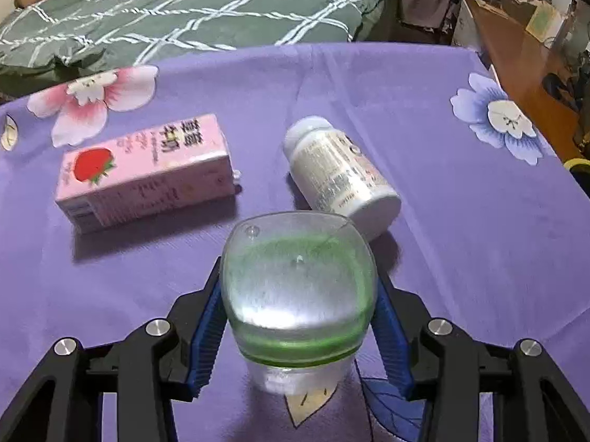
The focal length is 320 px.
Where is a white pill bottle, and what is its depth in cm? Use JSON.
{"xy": [340, 174], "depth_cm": 18.0}
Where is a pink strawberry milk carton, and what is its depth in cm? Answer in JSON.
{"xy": [143, 174], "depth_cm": 18.4}
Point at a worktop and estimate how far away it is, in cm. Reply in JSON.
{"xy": [480, 261], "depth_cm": 19.1}
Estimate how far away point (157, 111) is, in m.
0.28
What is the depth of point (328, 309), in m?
0.08
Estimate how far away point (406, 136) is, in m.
0.27
